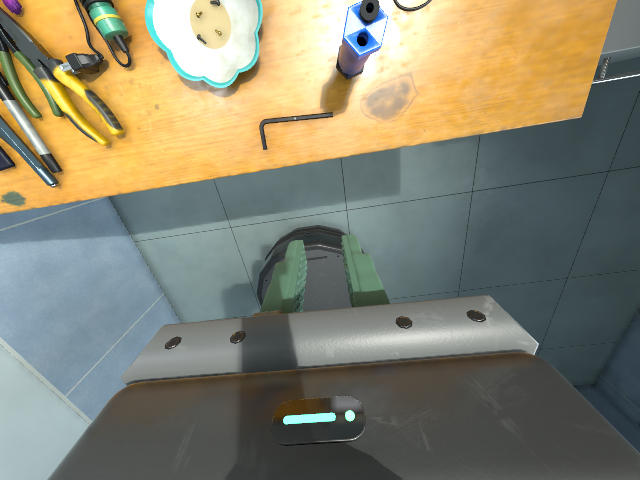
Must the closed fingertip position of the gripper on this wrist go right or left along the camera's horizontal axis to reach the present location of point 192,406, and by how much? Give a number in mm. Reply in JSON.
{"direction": "left", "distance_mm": 32}

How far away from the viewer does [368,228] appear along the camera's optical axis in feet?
3.84

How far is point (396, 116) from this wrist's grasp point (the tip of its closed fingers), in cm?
22.5

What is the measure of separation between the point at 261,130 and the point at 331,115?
0.09 m

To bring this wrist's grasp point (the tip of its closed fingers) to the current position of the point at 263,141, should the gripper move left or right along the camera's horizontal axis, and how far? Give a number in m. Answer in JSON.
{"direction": "left", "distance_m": 0.076}

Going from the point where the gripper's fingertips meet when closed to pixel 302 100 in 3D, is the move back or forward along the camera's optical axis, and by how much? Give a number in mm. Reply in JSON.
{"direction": "forward", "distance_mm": 117}

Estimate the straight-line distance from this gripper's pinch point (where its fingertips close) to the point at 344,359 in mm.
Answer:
108

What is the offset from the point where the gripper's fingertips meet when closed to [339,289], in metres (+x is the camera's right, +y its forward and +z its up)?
(0.086, 0.867, -0.217)

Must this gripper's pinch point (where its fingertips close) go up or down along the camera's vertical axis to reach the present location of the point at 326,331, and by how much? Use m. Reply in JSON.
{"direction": "down", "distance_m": 0.020}

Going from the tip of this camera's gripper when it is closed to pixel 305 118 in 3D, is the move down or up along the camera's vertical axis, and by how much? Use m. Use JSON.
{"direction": "up", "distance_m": 0.159}

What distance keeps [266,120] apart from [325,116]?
74 millimetres

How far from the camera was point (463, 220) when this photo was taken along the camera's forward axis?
1147 millimetres

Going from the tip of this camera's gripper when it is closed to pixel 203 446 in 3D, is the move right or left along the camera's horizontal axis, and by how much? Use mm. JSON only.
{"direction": "left", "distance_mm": 26}

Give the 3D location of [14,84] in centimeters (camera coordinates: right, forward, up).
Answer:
(-36.0, 26.8, 18.3)

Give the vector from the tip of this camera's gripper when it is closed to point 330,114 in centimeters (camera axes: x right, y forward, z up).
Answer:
(1.0, 11.9, 16.3)

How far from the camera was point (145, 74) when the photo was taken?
0.27 m

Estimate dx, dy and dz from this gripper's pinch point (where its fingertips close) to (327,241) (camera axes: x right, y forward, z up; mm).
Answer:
(29, 799, 1)

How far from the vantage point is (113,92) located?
10.95 inches

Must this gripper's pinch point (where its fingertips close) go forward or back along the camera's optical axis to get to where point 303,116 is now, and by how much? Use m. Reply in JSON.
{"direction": "forward", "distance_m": 0.120}
